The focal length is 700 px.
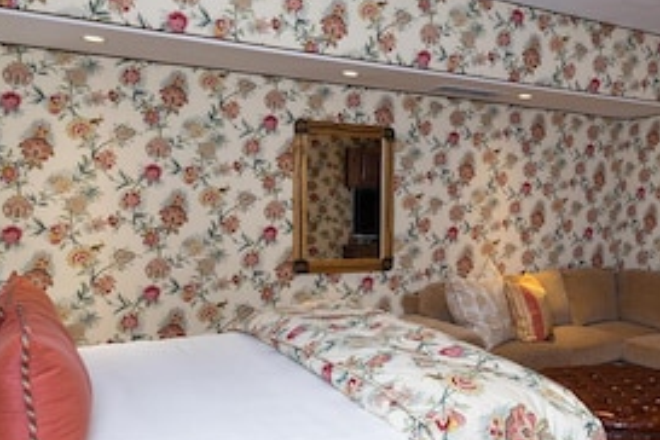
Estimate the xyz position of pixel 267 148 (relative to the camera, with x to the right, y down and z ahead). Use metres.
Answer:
(-0.32, -0.40, 4.13)

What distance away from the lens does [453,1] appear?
3967 mm

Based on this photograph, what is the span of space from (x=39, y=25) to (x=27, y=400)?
81.3 inches

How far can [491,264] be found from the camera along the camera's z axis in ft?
16.0

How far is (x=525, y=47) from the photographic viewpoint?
13.8 ft

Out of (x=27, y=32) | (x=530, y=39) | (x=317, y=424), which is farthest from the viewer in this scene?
(x=530, y=39)

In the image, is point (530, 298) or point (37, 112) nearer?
point (37, 112)

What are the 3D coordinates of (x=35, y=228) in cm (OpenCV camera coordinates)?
(-138, 5, 370)

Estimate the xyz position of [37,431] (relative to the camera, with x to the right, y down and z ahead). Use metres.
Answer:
(-0.63, 0.47, 1.66)

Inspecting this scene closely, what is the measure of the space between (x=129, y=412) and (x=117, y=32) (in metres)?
1.78

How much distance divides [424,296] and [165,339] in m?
1.60

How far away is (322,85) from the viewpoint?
4.25 meters

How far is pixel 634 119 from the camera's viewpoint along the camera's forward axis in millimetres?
5282

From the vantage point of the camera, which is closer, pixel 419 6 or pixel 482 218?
pixel 419 6

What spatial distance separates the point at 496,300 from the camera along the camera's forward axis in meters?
4.36

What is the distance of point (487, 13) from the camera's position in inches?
160

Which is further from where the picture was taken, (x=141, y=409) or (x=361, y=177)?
(x=361, y=177)

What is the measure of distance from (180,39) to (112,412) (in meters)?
1.82

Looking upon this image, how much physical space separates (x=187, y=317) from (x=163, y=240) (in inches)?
17.4

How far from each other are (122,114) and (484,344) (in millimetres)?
2367

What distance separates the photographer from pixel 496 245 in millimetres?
4879

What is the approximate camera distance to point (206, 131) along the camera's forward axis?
3997 mm

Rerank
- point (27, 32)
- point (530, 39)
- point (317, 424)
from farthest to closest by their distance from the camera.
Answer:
point (530, 39)
point (27, 32)
point (317, 424)
